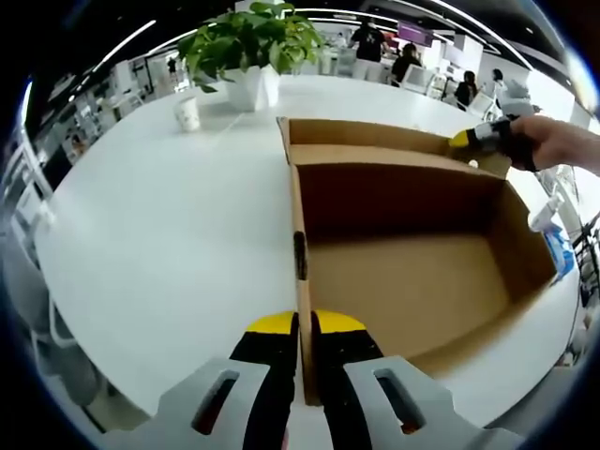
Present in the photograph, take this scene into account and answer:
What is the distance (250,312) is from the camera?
0.16m

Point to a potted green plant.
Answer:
(248, 42)

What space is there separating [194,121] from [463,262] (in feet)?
1.95

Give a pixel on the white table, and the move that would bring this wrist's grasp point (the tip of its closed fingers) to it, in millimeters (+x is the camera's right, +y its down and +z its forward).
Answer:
(169, 233), offset (-175, -37, 88)

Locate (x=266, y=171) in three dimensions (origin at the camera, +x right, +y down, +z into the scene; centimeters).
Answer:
(-5.9, -7.8, 28.3)

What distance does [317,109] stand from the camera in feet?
1.47

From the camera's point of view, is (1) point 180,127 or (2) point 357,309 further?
(1) point 180,127

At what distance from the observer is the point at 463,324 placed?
13.8cm

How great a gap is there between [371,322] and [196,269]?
182 mm

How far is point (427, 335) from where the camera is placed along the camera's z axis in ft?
0.45

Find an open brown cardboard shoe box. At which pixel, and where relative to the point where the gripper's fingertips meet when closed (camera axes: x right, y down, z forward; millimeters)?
(412, 281), offset (108, 7, 47)

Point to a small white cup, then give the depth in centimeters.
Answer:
(189, 112), 36.2 centimeters

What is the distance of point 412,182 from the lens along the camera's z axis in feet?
0.54

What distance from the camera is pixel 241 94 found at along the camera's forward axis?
1.319 feet

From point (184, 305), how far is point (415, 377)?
0.20 m

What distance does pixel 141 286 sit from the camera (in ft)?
0.54

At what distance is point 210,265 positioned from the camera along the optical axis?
0.19 meters

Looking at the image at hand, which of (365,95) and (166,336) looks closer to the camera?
(166,336)

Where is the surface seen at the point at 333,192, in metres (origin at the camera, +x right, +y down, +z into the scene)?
(0.023, -0.027, 0.171)

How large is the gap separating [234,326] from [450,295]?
21.7 cm

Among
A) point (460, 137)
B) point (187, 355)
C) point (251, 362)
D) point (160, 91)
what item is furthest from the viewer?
point (160, 91)
